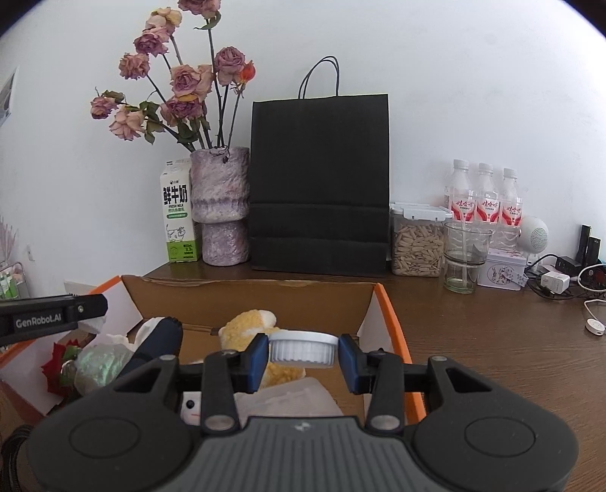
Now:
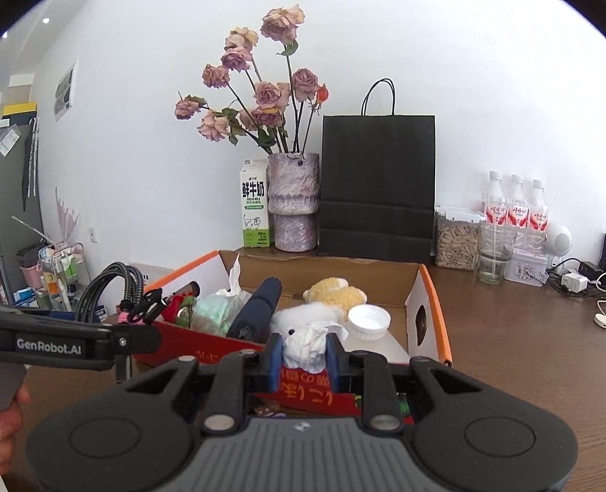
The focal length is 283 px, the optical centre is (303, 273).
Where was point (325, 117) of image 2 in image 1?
[254, 104]
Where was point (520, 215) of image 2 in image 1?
[491, 209]
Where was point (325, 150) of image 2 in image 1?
[255, 142]
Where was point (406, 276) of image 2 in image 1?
[358, 300]
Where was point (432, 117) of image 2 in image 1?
[385, 97]
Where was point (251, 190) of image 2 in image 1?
[173, 196]
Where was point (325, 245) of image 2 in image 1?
[258, 256]
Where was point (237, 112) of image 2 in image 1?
[157, 106]
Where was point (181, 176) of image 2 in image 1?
[106, 184]
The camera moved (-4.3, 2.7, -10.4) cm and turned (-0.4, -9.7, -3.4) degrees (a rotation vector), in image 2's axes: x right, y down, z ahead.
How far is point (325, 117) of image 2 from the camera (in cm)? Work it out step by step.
Match in image 1: (254, 104)
Lens distortion: too large to triangulate
Depth by eye ~ 56.0 cm
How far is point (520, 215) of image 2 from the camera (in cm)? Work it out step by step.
Match in image 1: (491, 209)
Lens distortion: too large to triangulate
Depth by eye ~ 49.8 cm
